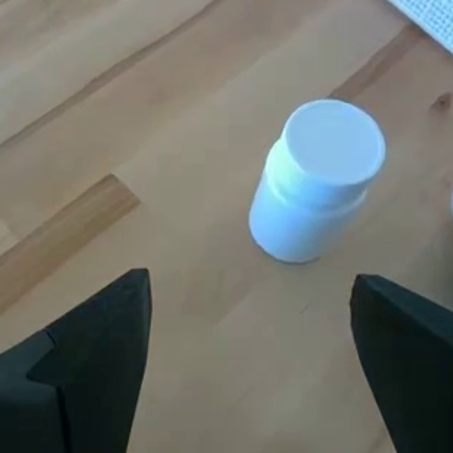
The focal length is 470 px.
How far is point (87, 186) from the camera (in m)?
0.23
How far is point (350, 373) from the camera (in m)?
0.20
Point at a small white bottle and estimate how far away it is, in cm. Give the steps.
Location: (325, 158)
Edge pixels: (268, 158), (361, 206)
Span in pixels = √((361 − 268)² + (206 − 158)²) = 105 px
Actual span ≈ 3.7 cm
Depth = focal length × actual span ÷ span in pixels = 470 × 3.7 ÷ 105 = 16.6 cm
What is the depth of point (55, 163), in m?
0.23
